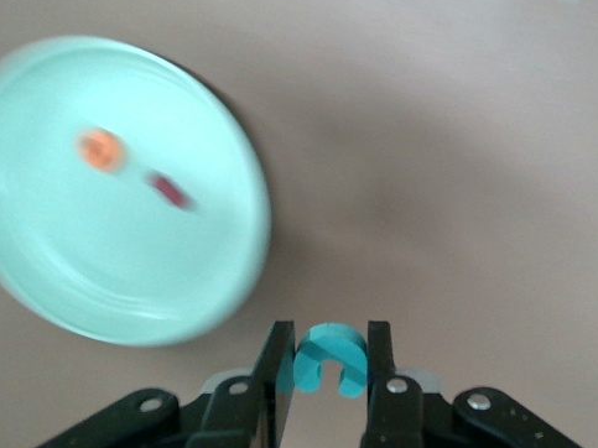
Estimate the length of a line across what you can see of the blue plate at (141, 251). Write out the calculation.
Physical span ~ 19.6 cm
Opposite edges: (114, 41), (114, 342)
Apparent span = 342 - 41 = 301 px
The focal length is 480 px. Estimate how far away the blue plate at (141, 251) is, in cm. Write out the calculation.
Distance from the camera = focal length * physical span / apparent span = 480 * 19.6 / 301 = 31.3 cm
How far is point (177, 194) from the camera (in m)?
0.31
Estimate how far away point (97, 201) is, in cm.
32.1
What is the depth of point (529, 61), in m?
0.28
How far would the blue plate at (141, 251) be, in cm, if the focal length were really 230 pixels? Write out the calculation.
Distance from the camera = focal length * physical span / apparent span = 230 * 19.6 / 301 = 15.0 cm
